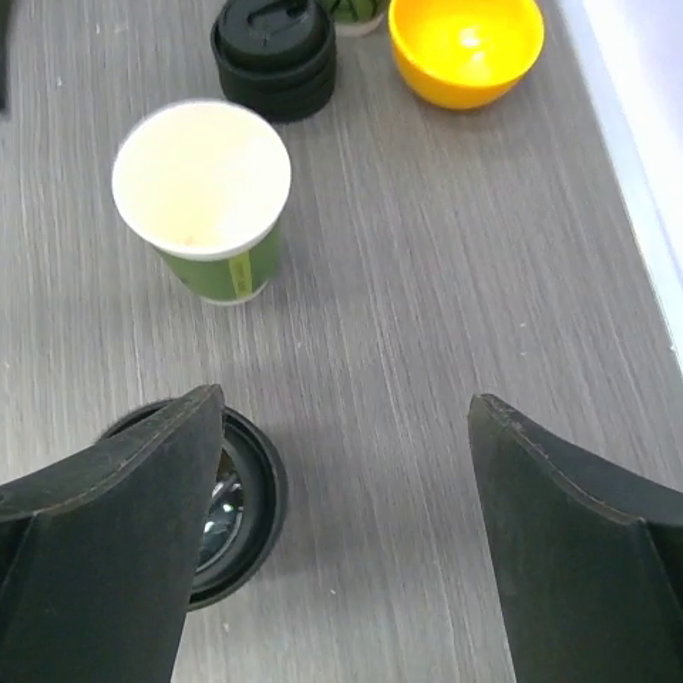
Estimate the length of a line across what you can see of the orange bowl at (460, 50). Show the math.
Real span ≈ 10.2 cm
Edge pixels: (394, 54), (538, 54)
Span in pixels = 538 - 394 = 144 px
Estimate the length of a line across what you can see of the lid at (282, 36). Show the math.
Real span ≈ 7.2 cm
Edge pixels: (219, 36), (325, 36)
Span in pixels = 325 - 219 = 106 px
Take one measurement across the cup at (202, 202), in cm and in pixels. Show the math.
Real span ≈ 8.8 cm
Edge pixels: (156, 249), (275, 131)
Span in pixels = √((275 - 156)² + (249 - 131)²) = 168 px
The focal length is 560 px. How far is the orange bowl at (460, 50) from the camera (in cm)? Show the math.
Distance from the camera = focal length · real span / span in pixels = 560 · 10.2 / 144 = 39.7 cm
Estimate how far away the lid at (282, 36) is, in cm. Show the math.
Distance from the camera = focal length · real span / span in pixels = 560 · 7.2 / 106 = 38.0 cm
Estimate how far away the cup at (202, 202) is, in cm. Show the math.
Distance from the camera = focal length · real span / span in pixels = 560 · 8.8 / 168 = 29.3 cm
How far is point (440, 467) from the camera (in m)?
0.358
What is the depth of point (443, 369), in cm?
37.7
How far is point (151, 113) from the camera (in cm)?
41.3
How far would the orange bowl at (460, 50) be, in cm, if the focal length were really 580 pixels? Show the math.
Distance from the camera = focal length · real span / span in pixels = 580 · 10.2 / 144 = 41.1 cm
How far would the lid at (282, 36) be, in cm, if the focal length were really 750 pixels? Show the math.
Distance from the camera = focal length · real span / span in pixels = 750 · 7.2 / 106 = 50.9 cm
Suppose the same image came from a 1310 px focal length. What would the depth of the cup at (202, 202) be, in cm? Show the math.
Distance from the camera = focal length · real span / span in pixels = 1310 · 8.8 / 168 = 68.6 cm
